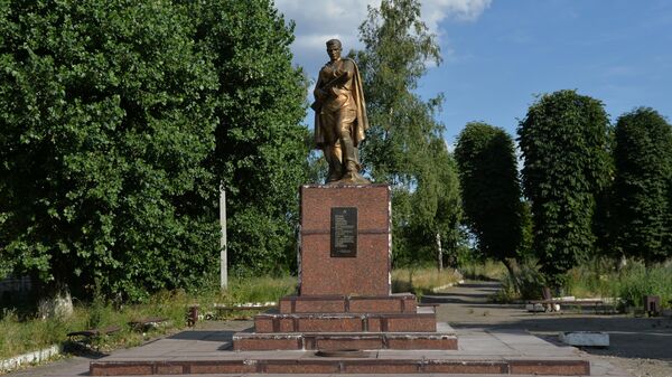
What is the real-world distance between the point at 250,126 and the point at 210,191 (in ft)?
9.74

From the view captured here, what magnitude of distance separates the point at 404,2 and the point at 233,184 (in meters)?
19.6

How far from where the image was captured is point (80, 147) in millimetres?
16266

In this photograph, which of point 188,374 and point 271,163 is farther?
point 271,163

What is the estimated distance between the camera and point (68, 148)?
16266 mm

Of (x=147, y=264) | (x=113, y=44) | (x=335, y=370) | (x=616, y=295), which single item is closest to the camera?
(x=335, y=370)

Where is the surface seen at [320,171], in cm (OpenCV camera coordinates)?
(-87, -96, 4384)

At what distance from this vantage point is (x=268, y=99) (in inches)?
918

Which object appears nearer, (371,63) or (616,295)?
(616,295)

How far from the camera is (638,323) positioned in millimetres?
20188

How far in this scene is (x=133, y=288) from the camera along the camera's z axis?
19.8 m

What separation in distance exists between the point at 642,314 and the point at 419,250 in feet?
127

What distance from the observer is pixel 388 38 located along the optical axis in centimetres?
3994

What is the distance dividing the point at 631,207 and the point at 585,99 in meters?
5.21

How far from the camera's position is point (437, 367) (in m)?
10.5

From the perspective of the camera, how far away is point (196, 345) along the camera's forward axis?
13555mm

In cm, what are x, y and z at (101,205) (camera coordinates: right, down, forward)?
(-528, 38, 1719)

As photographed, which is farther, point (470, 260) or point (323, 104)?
point (470, 260)

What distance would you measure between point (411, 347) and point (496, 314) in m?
13.6

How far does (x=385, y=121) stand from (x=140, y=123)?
68.0 feet

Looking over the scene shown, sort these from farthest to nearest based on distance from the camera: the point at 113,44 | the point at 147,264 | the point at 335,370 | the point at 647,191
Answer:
the point at 647,191
the point at 147,264
the point at 113,44
the point at 335,370

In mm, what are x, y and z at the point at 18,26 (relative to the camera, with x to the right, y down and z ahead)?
(-6895, -3526, 16578)

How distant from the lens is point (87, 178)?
16281mm
